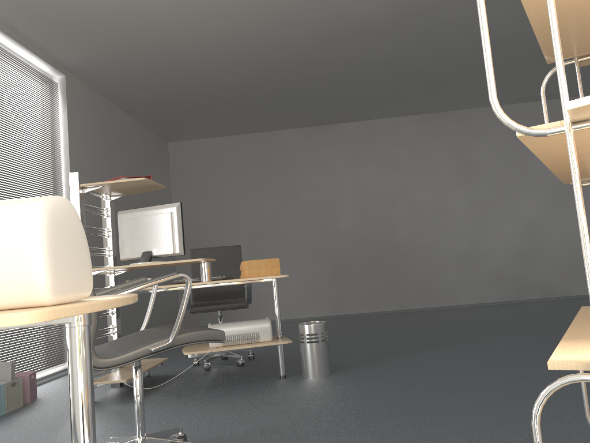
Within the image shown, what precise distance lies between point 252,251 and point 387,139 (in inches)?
108

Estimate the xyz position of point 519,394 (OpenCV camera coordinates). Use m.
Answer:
(1.19, 0.91, 2.70)

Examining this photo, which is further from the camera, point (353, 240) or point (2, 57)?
point (353, 240)

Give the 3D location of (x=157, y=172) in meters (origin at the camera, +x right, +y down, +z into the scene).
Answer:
(-2.06, -0.74, 7.65)

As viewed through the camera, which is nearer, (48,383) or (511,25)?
(48,383)

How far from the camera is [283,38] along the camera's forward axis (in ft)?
16.2

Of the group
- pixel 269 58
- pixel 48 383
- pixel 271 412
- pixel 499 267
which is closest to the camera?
pixel 271 412

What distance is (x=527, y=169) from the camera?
7718mm

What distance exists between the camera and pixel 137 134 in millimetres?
6990

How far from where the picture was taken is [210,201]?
320 inches

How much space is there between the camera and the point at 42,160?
15.6 feet

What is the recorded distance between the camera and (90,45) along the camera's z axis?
474 centimetres

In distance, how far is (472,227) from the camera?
7.72 meters

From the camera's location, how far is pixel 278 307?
3.69 meters

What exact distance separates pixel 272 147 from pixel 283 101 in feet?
4.61

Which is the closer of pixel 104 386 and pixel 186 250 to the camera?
pixel 104 386

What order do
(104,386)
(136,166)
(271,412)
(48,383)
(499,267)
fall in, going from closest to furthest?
1. (271,412)
2. (104,386)
3. (48,383)
4. (136,166)
5. (499,267)

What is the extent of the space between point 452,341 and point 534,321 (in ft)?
4.55

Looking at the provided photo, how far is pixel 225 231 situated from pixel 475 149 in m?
4.05

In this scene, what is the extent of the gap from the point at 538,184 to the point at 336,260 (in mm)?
3235

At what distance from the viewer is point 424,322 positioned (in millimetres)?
6129

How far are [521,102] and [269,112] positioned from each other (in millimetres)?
3887

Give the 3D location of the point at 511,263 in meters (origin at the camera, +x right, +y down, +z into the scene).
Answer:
(3.24, 0.63, 7.62)
